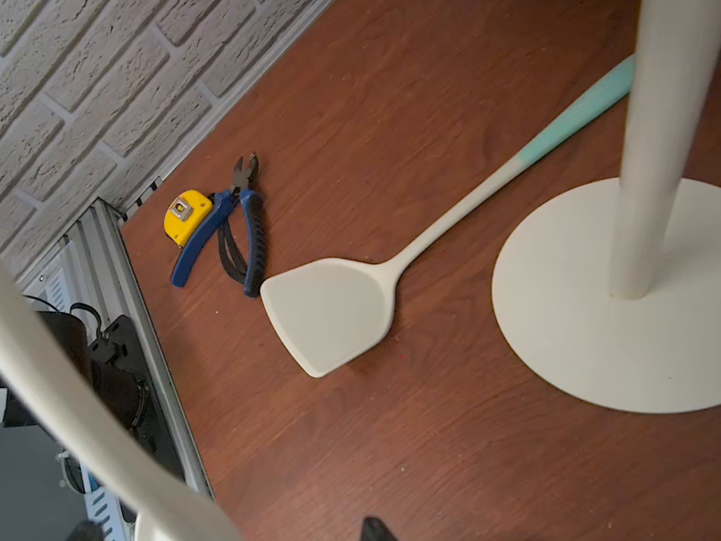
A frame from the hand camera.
In this image, the depth of the point at (x=399, y=67) is roughly 453 millimetres.
Of the point at (x=230, y=489) and the point at (x=663, y=124), the one in front from the camera's view is the point at (x=663, y=124).
From where the picture was taken, the point at (x=458, y=202) is about 381 millimetres away.
From the camera's viewpoint, the closer of the point at (x=680, y=449) and the point at (x=410, y=340) is the point at (x=680, y=449).
The z-distance from the camera to the point at (x=302, y=528) is 320 millimetres.
